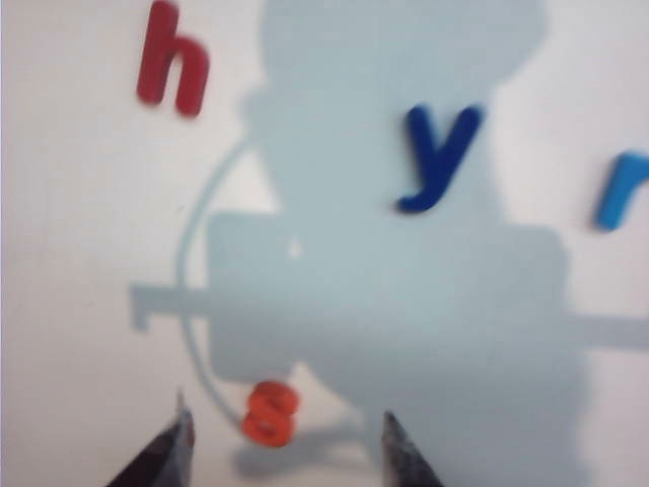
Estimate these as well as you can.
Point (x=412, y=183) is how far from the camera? 5.9 inches
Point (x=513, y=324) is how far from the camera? 6.2 inches
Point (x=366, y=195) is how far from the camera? 6.0 inches
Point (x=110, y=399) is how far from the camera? 7.2 inches
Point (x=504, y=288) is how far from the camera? 6.1 inches
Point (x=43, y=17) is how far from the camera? 6.0 inches
